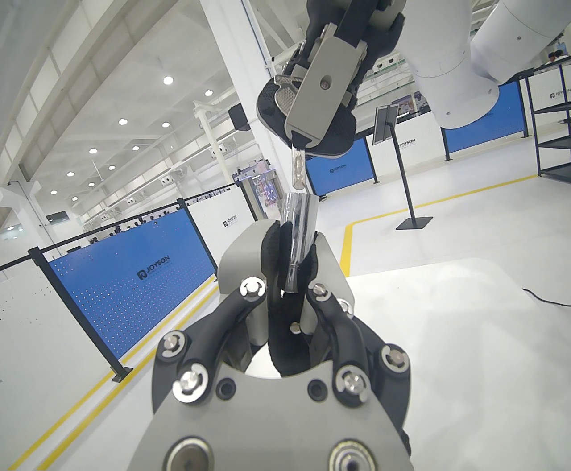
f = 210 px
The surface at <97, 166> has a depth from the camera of 546.8 cm.
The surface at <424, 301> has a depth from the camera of 45.2 cm.
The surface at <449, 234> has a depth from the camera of 180.4 cm.
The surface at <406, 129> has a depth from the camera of 425.0 cm.
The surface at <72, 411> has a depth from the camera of 145.9 cm.
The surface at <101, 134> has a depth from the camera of 475.4 cm.
